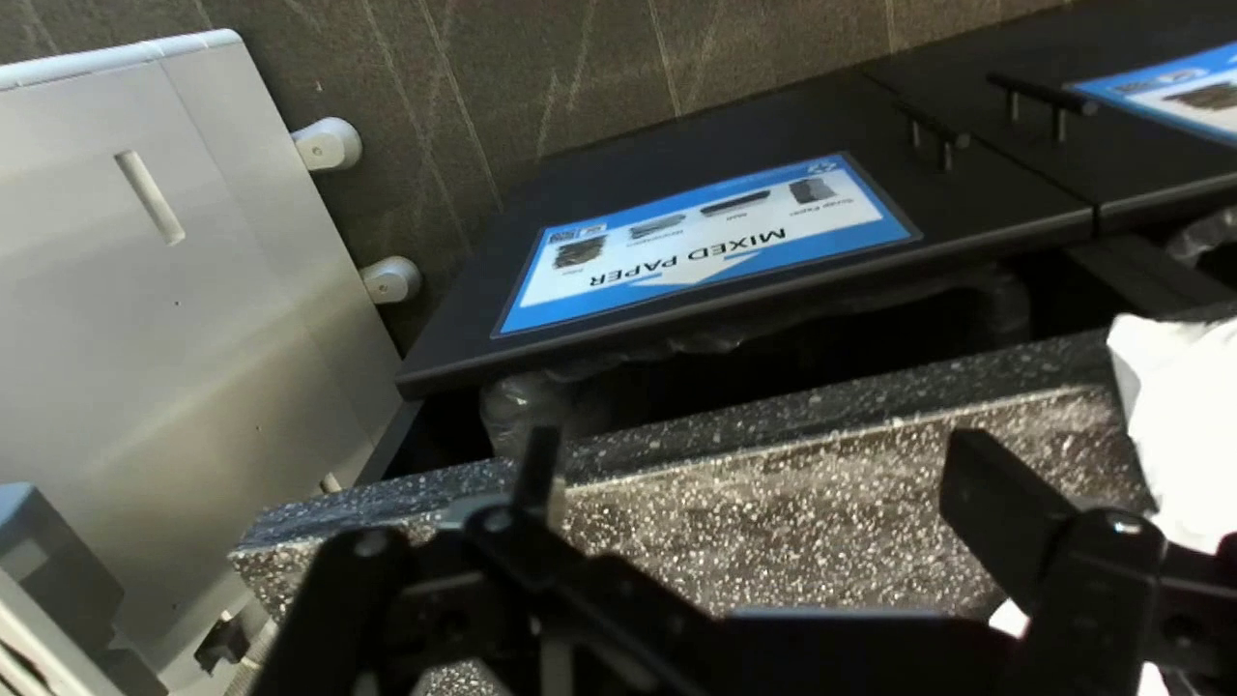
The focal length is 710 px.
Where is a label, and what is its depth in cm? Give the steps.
Pixel: (796, 214)
Edge pixels: (521, 280), (878, 195)
Size in the image = sqrt((878 - 521)**2 + (280 - 195)**2) = 367 px
Actual size ~ 28.2 cm
Depth = focal length * actual size / size in the image = 710 * 28.2 / 367 = 54.6 cm
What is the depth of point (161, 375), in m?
0.723
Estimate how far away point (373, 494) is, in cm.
33.7
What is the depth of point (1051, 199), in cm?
43.2
